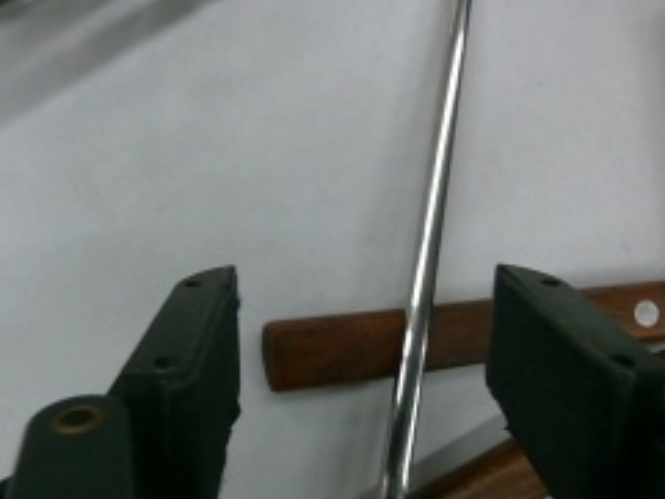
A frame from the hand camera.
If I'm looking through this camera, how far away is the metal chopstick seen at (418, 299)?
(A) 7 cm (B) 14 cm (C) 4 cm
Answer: (B)
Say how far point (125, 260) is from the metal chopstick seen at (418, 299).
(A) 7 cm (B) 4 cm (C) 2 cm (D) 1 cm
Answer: (A)
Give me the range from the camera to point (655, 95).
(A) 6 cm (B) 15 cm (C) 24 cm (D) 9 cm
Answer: (B)
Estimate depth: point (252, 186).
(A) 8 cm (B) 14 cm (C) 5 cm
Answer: (B)
